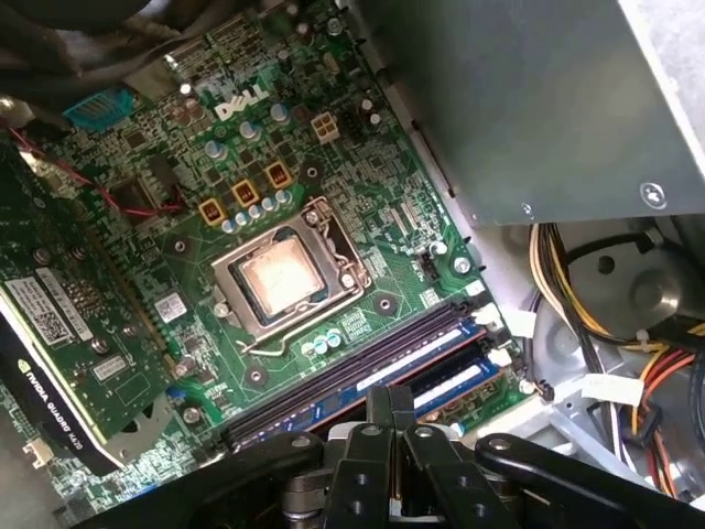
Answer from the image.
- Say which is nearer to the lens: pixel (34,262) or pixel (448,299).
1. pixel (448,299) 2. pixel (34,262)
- 2
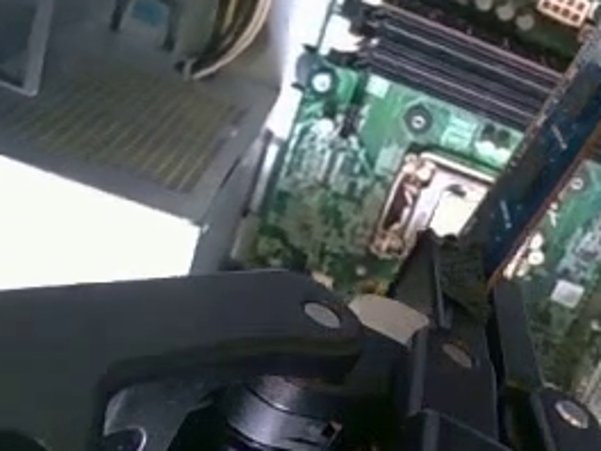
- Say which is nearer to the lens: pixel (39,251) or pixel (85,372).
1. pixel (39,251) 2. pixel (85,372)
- 2
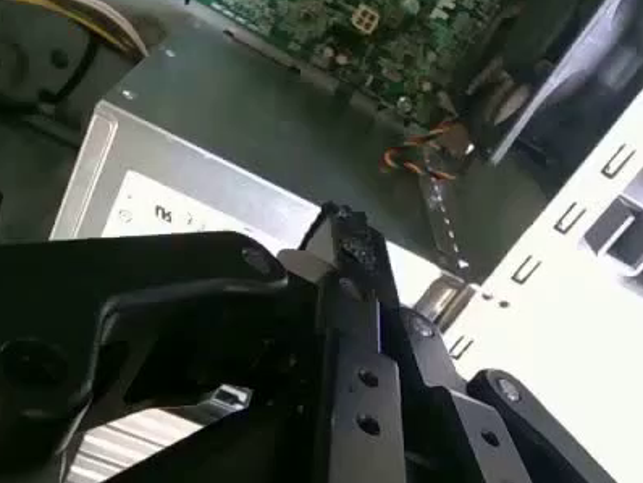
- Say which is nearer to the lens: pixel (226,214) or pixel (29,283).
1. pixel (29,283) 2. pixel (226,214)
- 1
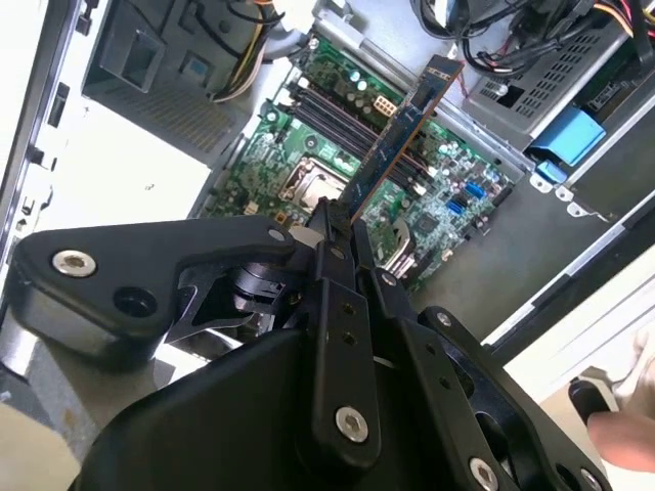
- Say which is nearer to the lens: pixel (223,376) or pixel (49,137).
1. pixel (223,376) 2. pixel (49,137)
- 1
